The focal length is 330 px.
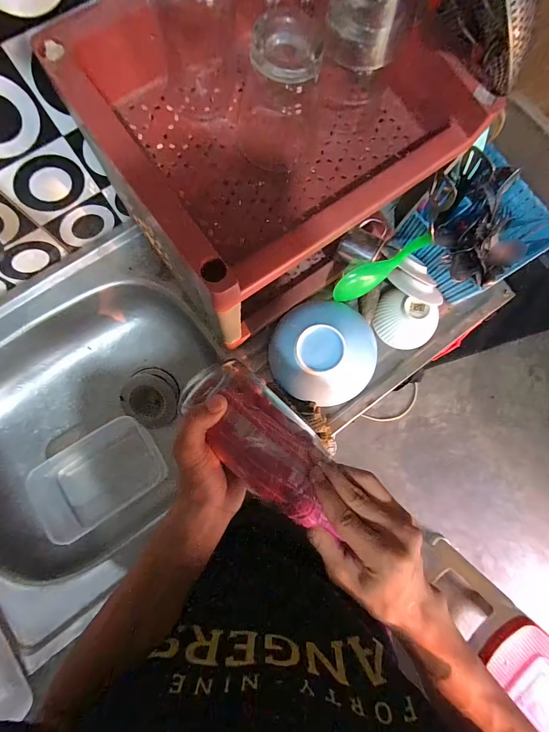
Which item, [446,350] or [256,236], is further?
[446,350]

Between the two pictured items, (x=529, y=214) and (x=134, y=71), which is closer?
(x=134, y=71)

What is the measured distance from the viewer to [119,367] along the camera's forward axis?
0.650 metres

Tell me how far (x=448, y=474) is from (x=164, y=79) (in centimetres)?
151.6

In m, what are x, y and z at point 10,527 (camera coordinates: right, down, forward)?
(-0.467, 0.286, 0.584)

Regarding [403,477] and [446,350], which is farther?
[403,477]

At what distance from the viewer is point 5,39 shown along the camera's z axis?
290mm

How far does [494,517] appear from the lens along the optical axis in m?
1.352

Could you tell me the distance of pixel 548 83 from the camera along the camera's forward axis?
0.378 m

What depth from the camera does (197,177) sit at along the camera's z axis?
0.364m

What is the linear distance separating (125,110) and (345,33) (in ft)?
0.778

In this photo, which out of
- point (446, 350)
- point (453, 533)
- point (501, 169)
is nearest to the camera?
point (501, 169)

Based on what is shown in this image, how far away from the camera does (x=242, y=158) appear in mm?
372

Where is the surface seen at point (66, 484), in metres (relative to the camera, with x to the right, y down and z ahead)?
(-0.373, 0.213, 0.592)

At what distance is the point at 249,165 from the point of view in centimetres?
37.3

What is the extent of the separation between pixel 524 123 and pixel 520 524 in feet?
4.902

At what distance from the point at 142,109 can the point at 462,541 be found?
1.658m

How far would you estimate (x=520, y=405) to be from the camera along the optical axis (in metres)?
1.340

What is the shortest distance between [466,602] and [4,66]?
181.1 cm

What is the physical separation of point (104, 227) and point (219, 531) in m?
0.502

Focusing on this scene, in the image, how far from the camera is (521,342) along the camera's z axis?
1284 mm

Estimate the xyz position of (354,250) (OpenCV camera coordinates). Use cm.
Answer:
(11.9, -17.3, 49.4)

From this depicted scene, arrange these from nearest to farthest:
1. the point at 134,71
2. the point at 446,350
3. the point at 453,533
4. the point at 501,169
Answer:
the point at 134,71, the point at 501,169, the point at 446,350, the point at 453,533
